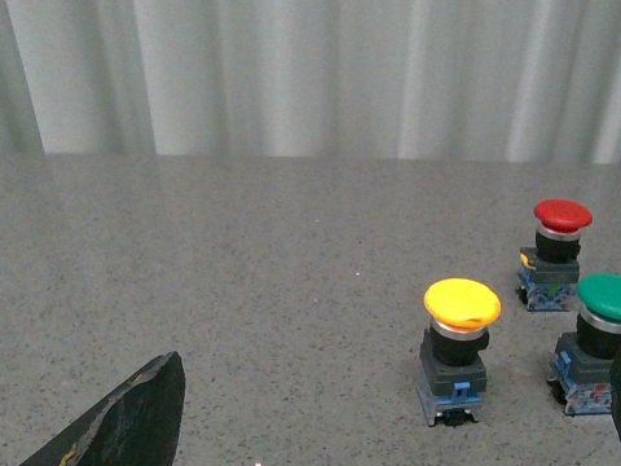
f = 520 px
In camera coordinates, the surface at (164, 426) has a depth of 0.090 meters.
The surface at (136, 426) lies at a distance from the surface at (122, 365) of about 0.270 meters.
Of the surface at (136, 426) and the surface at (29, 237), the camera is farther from the surface at (29, 237).
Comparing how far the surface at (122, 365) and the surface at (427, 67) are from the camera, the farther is the surface at (427, 67).
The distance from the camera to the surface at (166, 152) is 0.696 meters.
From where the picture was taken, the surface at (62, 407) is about 0.298 meters away.
